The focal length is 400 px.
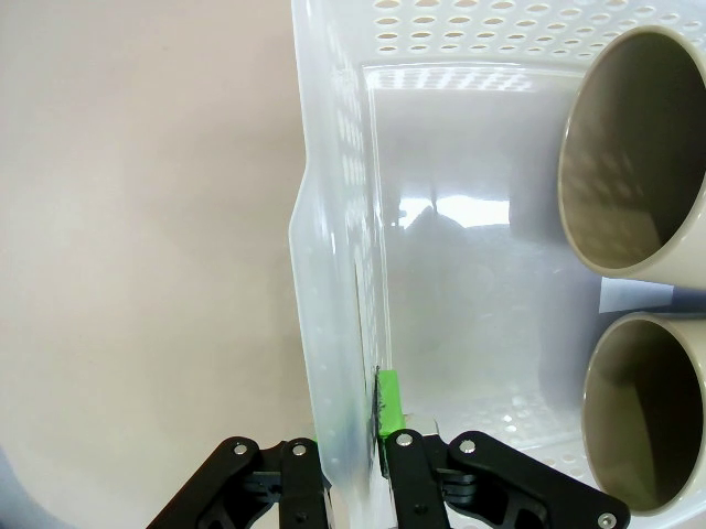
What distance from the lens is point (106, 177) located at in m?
0.183

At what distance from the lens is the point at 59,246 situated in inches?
7.76

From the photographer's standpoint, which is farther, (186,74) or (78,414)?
(78,414)

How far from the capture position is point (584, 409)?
158 millimetres

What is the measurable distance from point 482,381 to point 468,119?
123 mm

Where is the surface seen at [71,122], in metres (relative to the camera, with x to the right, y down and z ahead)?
(-0.160, -0.084, 0.177)

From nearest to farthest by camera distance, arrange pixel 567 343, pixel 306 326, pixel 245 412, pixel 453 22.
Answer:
pixel 306 326
pixel 453 22
pixel 567 343
pixel 245 412

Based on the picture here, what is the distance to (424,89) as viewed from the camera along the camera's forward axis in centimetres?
15.5

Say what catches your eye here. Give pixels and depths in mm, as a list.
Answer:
- wall (331, 330): 90 mm
- cups (635, 166): 133 mm

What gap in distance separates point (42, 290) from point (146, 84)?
0.152 metres

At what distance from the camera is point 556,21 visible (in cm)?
10.4

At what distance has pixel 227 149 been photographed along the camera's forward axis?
0.172m

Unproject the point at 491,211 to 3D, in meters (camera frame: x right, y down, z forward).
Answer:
(0.061, -0.026, 0.166)

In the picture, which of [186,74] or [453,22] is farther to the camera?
[186,74]

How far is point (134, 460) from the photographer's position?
0.234 metres

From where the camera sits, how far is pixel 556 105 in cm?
14.6

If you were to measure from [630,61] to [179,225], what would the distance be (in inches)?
8.16

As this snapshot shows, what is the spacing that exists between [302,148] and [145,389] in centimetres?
17.0
